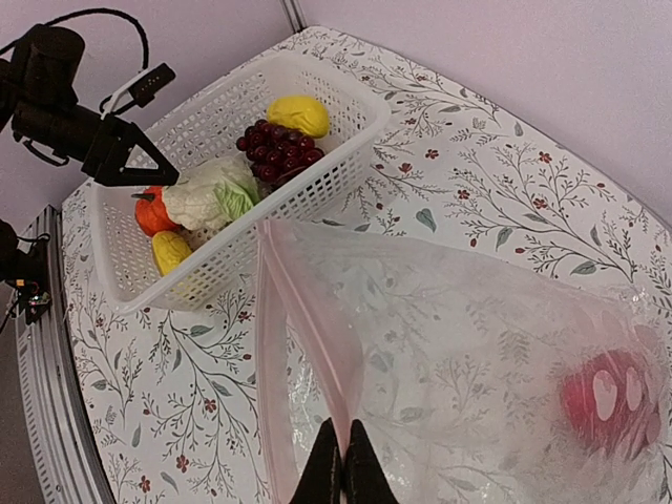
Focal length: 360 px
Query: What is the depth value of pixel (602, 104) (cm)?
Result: About 31.3 cm.
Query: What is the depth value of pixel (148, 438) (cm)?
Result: About 32.5 cm.
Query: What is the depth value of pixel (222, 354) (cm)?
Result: About 35.9 cm.
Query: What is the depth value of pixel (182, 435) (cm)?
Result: About 32.1 cm.
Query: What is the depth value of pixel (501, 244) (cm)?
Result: About 34.5 cm.
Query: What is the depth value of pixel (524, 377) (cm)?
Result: About 27.5 cm.
